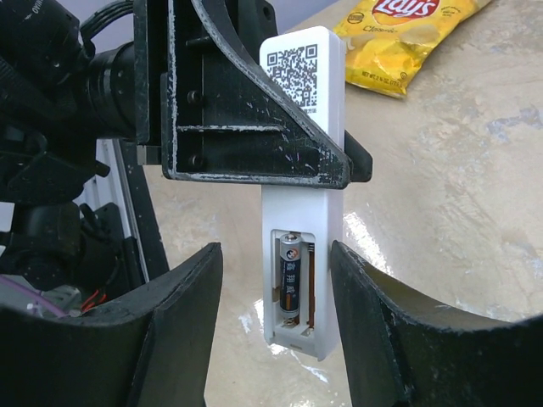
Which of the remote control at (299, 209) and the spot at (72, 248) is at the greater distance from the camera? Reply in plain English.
The spot at (72, 248) is the farther one.

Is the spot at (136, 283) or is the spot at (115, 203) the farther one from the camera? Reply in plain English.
It would be the spot at (115, 203).

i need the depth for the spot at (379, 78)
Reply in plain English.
16.3 in, roughly.

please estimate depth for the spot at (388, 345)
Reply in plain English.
The camera is 2.8 in from the spot at (388, 345).

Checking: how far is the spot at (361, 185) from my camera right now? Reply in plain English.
Its depth is about 15.4 in.

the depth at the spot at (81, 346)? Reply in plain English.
I'd estimate 1.9 in.

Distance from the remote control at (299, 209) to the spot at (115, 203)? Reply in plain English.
They're about 16.8 in apart.

